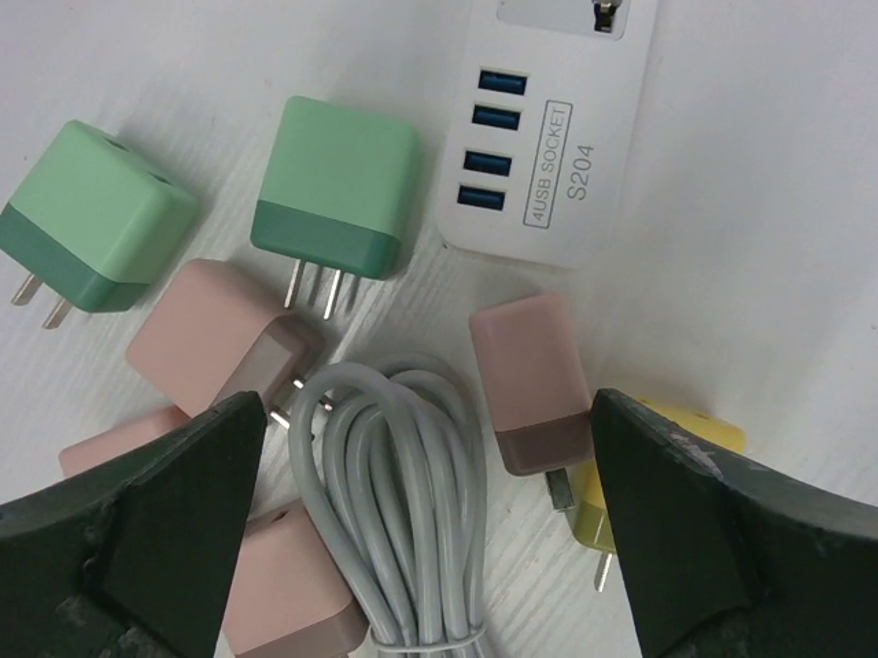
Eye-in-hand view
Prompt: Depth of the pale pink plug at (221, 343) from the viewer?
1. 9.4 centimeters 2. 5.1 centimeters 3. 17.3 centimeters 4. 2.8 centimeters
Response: 3

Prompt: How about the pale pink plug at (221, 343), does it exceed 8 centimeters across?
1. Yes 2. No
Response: 2

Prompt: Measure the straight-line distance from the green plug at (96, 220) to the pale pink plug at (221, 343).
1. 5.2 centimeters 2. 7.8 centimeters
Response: 1

